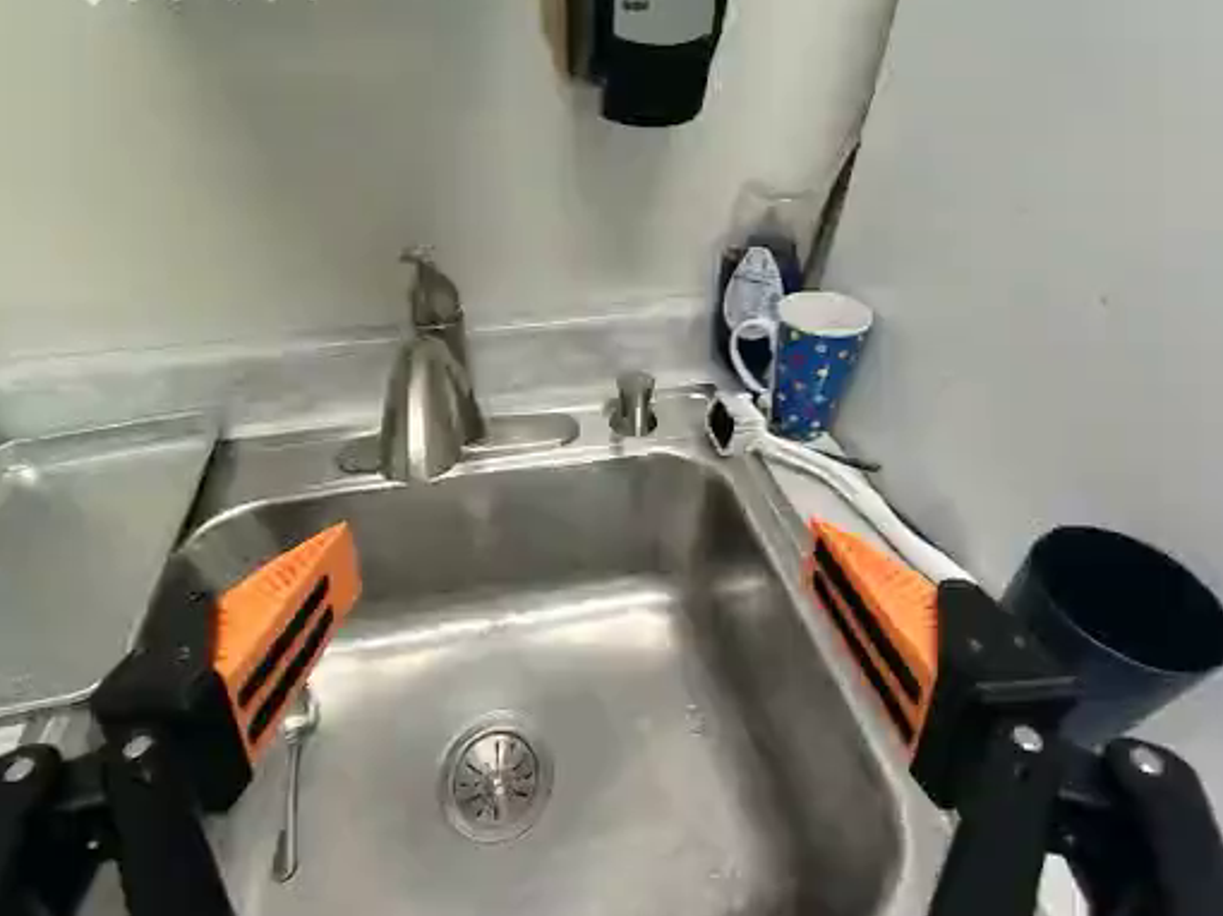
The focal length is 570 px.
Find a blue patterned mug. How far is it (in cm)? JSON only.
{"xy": [818, 332], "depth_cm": 53.2}
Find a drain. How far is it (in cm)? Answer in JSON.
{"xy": [497, 775], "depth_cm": 56.5}
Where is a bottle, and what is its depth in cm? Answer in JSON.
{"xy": [770, 229], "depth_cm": 58.5}
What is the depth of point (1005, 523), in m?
0.428
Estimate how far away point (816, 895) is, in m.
0.432
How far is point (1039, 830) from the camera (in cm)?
8.9
